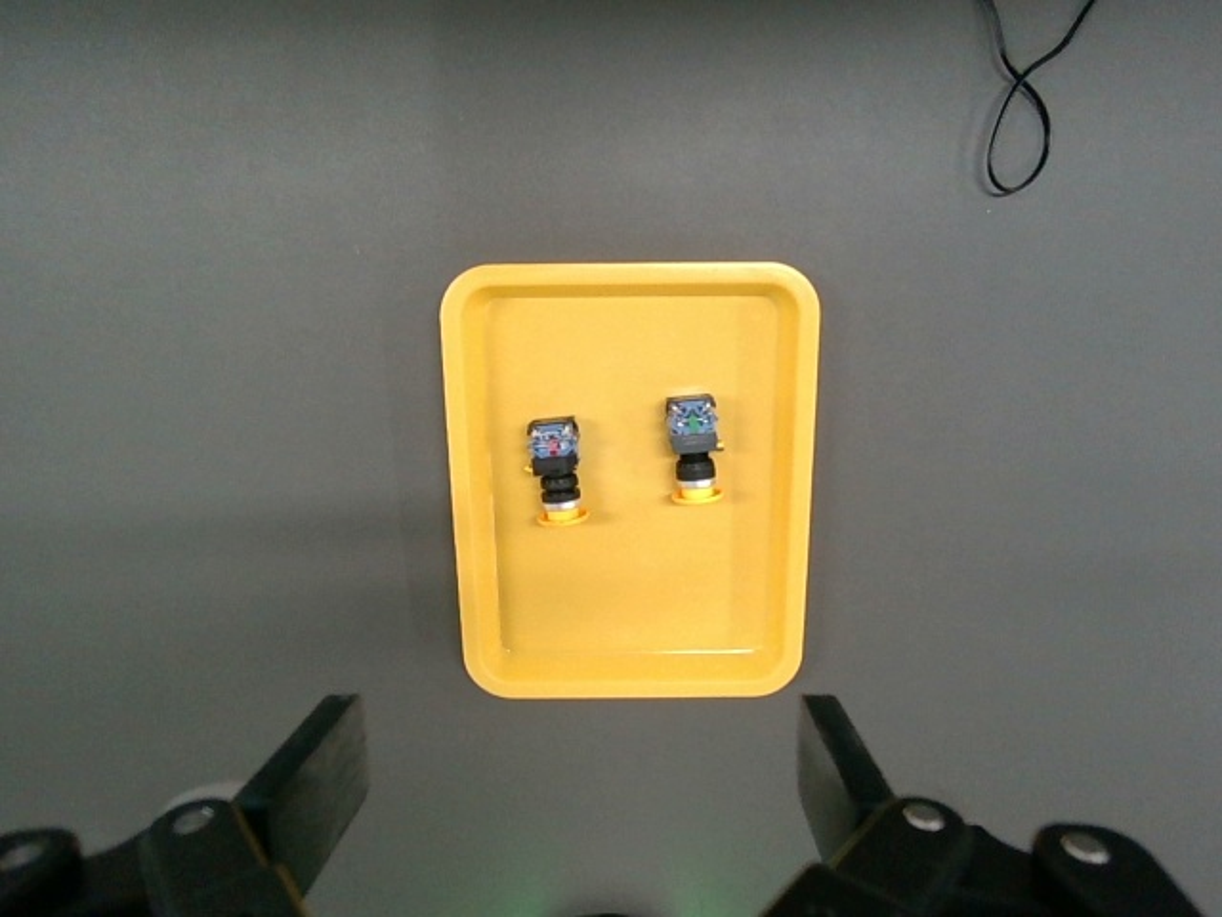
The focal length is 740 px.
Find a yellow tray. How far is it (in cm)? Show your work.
Position in the image: (659, 597)
Opposite edges: (630, 264), (630, 696)
Apparent size = 696 - 264 = 432 px
Real size ≈ 33.2 cm
Depth = focal length · real size / apparent size = 740 · 33.2 / 432 = 56.9 cm
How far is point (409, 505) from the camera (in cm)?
57.9
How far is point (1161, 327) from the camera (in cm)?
53.8
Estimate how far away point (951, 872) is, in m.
0.094
